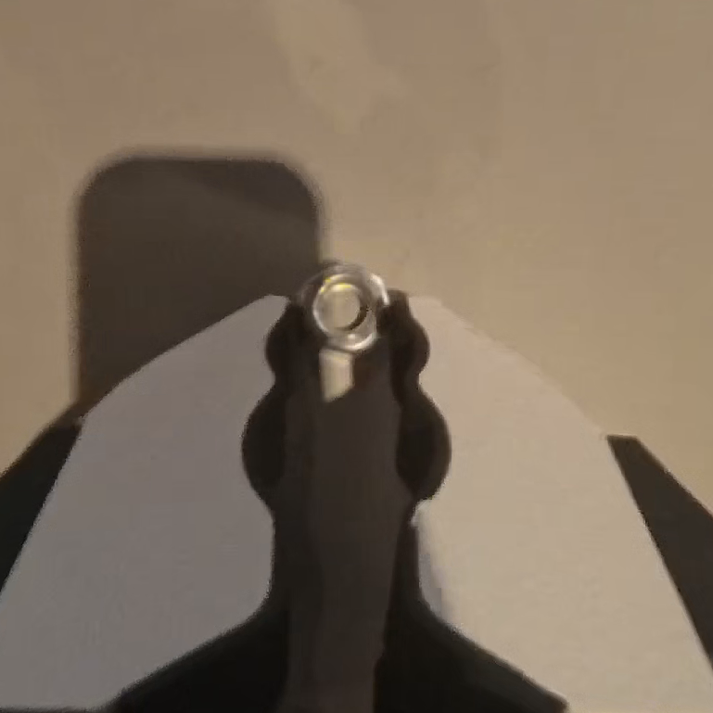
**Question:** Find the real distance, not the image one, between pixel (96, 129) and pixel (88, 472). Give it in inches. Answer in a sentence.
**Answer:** A straight line from pixel (96, 129) to pixel (88, 472) would be 3.6 in long.

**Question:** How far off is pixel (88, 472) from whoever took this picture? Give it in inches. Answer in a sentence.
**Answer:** In camera coordinates, pixel (88, 472) has a depth of 3.4 in.

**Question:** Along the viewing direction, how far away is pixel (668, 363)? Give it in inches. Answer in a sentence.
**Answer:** Pixel (668, 363) has a depth from the camera of 6.0 in.

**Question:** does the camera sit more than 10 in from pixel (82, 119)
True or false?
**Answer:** False.

